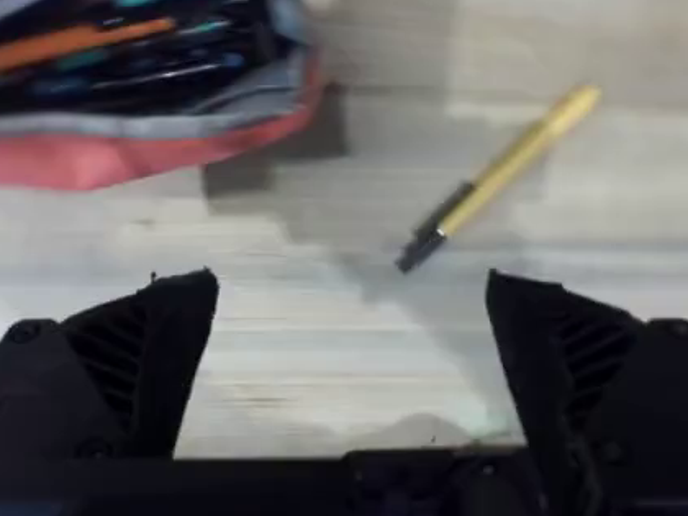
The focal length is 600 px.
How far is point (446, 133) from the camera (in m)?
0.329
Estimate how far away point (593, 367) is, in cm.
13.8
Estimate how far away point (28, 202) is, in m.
0.323
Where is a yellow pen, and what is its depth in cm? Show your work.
Location: (500, 176)
Endpoints: (396, 263), (595, 87)
Size in pixels = sqrt((595 - 396)**2 + (263 - 87)**2) = 266 px
Real size ~ 14.5 cm
Distance = focal length * real size / size in pixels = 600 * 14.5 / 266 = 32.7 cm
